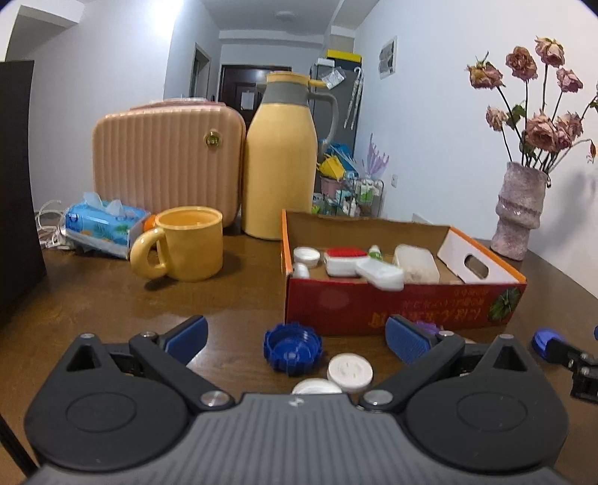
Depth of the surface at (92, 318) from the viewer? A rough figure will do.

10 in

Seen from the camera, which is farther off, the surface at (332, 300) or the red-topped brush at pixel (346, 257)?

the red-topped brush at pixel (346, 257)

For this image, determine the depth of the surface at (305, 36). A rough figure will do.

140 in

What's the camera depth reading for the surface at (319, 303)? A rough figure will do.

10 in

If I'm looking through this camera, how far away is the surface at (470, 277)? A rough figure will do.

16 in

